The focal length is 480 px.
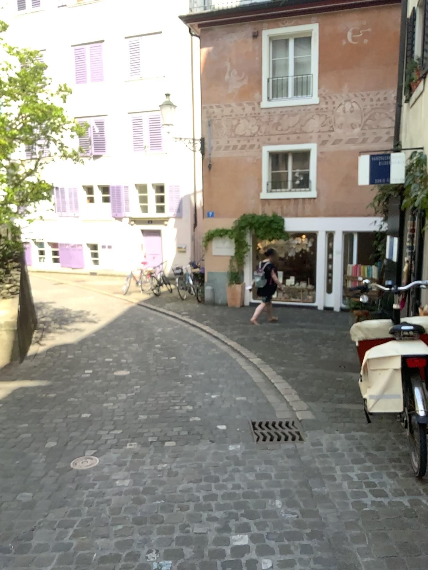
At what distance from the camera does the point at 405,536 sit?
232 centimetres

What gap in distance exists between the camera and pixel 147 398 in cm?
462

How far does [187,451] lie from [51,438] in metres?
1.12

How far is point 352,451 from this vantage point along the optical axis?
329 centimetres

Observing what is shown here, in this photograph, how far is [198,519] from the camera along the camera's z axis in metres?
2.54

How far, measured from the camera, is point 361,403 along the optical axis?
424 centimetres

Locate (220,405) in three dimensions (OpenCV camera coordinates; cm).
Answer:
(5, 113, 441)

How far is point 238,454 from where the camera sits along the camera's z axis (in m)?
3.36

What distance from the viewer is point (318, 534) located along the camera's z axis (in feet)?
7.74

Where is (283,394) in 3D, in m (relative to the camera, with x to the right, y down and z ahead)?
(0.67, 1.09, 4.71)

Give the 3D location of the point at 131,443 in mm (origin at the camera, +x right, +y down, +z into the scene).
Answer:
(-622, 1194, 3572)

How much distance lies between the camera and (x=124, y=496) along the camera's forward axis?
2.80 m

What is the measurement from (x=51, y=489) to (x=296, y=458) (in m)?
1.59

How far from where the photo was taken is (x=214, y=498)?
2740mm

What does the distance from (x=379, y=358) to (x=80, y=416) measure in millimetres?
2652
